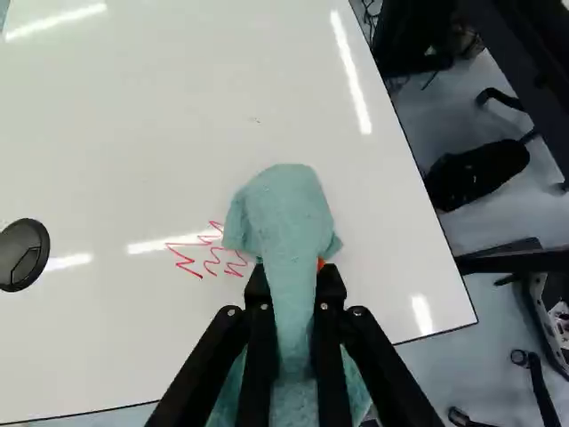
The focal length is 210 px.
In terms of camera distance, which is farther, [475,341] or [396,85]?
[396,85]

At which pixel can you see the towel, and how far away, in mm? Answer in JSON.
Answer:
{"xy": [286, 218], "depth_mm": 174}

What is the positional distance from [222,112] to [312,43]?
0.568 feet

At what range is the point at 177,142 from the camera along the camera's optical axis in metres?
0.263

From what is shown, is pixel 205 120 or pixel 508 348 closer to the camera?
pixel 205 120

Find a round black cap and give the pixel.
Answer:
(24, 255)

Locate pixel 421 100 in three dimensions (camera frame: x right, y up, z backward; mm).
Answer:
(726, 686, -1187)

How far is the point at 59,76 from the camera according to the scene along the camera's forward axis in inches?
11.36

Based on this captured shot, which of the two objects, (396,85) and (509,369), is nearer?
(509,369)

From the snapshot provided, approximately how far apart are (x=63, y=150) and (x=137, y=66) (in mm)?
150

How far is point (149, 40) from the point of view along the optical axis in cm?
30.4

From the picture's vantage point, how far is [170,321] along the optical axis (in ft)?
0.687

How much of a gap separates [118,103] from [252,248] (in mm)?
279

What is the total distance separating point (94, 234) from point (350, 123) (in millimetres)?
333

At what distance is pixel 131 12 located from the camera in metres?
0.318

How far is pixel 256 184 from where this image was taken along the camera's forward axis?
189mm

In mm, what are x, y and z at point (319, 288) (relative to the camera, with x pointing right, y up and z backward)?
(18, -44, -141)

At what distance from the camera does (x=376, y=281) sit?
0.750ft

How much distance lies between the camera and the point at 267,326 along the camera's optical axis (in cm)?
11.6
